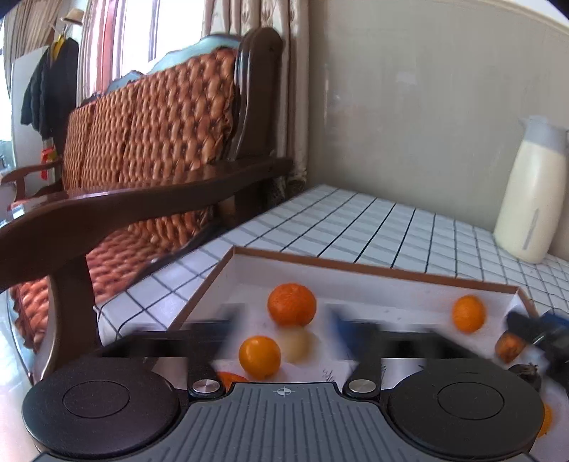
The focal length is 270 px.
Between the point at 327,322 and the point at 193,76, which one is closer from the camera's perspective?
the point at 327,322

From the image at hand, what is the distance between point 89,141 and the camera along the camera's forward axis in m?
0.97

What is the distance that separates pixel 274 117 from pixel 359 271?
51.0 cm

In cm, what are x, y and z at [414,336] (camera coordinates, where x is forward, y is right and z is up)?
(8.4, 4.7, -3.3)

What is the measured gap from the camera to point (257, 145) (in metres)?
0.58

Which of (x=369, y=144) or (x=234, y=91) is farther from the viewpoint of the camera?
(x=369, y=144)

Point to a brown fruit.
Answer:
(508, 348)

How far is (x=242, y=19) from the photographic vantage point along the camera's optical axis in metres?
0.52

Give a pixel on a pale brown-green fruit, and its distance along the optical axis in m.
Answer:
(297,345), 0.218 m

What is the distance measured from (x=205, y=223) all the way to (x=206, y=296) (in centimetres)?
38.6

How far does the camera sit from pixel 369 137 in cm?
58.0

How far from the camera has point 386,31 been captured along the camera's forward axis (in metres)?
0.44

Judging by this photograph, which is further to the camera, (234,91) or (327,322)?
(234,91)

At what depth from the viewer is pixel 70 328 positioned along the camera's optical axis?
0.28 m

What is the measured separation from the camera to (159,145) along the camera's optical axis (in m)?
0.64

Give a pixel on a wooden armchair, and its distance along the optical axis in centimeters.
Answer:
(160, 199), 34.5 centimeters

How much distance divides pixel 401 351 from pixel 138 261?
25.76 inches

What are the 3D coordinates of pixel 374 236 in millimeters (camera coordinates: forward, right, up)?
(414, 145, 15)

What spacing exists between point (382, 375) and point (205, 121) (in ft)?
2.03

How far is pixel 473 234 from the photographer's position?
0.45 metres
